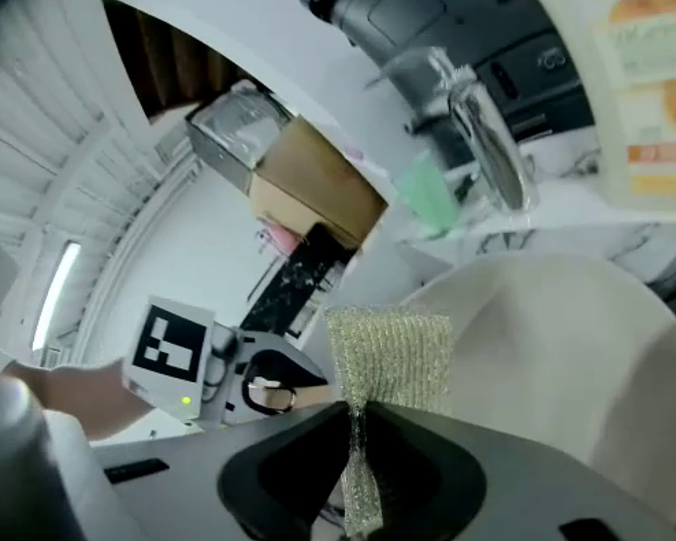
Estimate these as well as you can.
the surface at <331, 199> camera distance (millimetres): 732
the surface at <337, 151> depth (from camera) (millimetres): 728
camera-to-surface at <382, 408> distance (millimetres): 85
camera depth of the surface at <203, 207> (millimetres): 2732
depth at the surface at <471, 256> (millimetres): 242
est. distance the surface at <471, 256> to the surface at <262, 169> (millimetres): 654
